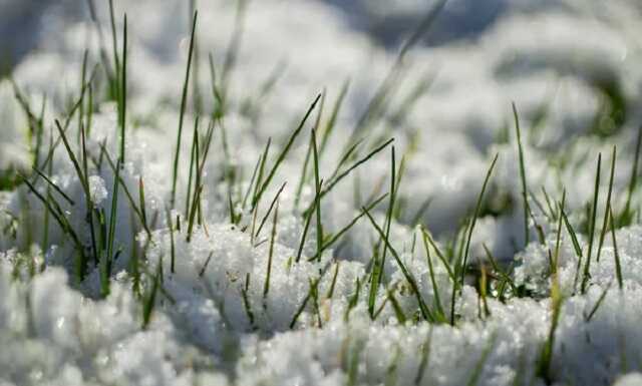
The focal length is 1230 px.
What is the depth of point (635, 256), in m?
0.368
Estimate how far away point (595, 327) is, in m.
0.330
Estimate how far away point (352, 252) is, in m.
0.400
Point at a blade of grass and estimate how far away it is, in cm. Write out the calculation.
Pixel: (182, 111)
Opposite edges: (172, 206), (196, 11)
Size in pixels = √((196 - 172)² + (206 - 11)²) = 196 px
Real size ≈ 6.0 cm
Distance = focal length · real size / size in pixels = 1230 · 6.0 / 196 = 37.7 cm
